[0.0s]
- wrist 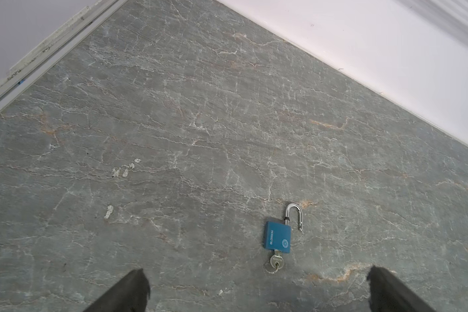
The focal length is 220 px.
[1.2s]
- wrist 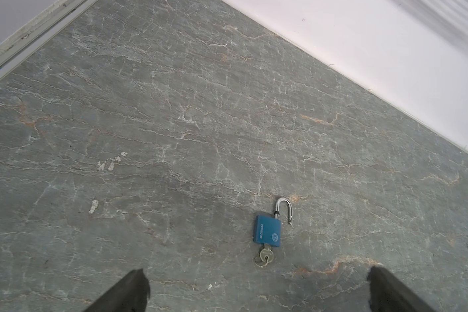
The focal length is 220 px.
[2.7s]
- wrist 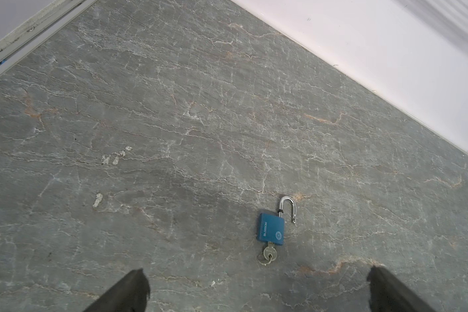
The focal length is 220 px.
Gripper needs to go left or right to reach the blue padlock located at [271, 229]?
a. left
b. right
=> b. right
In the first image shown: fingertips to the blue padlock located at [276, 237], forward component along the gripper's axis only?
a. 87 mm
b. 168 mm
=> b. 168 mm
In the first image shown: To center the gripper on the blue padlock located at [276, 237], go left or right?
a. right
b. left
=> a. right
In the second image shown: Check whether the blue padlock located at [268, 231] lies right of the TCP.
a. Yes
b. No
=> a. Yes
